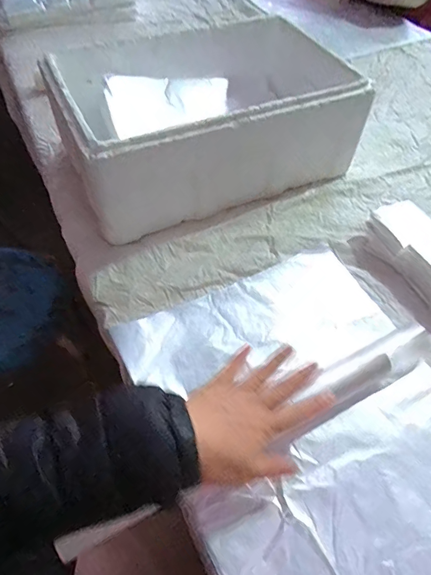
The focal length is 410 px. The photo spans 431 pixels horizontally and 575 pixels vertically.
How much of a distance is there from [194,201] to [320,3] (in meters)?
0.82

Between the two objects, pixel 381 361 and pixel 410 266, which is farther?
pixel 410 266

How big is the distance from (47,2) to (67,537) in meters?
0.98

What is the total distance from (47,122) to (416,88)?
2.281 feet

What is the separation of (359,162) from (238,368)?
1.384 ft

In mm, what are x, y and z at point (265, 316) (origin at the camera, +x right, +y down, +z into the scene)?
(60, 35, 492)

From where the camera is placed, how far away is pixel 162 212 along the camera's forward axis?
53.6cm

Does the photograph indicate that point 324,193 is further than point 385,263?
Yes

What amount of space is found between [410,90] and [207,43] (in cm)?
42.7

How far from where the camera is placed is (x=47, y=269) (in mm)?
765

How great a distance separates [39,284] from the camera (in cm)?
74.5

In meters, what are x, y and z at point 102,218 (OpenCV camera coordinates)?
(-0.137, -0.084, 0.496)

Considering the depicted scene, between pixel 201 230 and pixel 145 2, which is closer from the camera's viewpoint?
pixel 201 230

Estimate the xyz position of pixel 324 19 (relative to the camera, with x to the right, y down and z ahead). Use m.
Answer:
(0.257, -0.633, 0.968)

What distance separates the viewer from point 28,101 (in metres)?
0.72

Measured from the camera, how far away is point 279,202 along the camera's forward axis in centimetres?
59.2

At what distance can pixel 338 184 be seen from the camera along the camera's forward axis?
62.1 cm

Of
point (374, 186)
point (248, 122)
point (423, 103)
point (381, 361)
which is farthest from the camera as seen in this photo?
point (423, 103)

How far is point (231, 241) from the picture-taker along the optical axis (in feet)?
1.83

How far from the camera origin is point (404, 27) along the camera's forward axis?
0.96m

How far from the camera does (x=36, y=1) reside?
850 mm

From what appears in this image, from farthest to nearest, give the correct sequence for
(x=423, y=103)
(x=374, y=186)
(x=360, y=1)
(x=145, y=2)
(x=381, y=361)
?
(x=360, y=1) > (x=145, y=2) > (x=423, y=103) > (x=374, y=186) > (x=381, y=361)

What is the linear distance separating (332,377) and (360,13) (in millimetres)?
972
